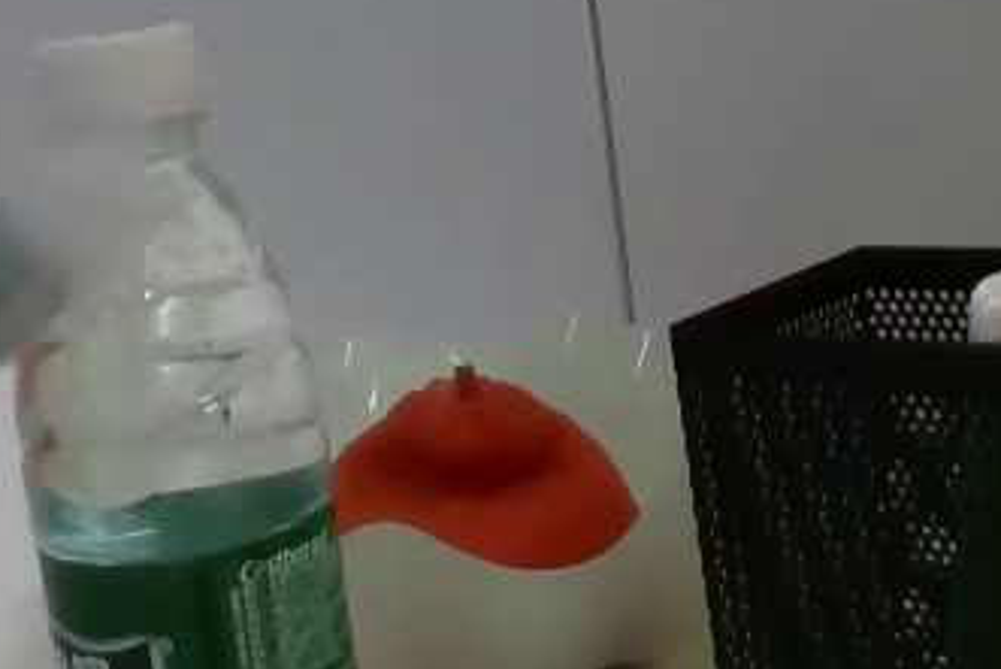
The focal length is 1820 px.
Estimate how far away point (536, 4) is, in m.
0.640
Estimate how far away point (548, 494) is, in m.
0.451
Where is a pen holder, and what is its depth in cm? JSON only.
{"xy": [957, 534], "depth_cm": 30.4}
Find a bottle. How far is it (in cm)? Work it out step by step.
Pixel: (170, 413)
Endpoints: (25, 481), (325, 441)
Span in the image = sqrt((325 - 25)^2 + (481 - 441)^2) = 303 px
Real span ≈ 5.7 cm
Depth = focal length * real span / span in the image = 1820 * 5.7 / 303 = 34.2 cm
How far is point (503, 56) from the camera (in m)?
0.656
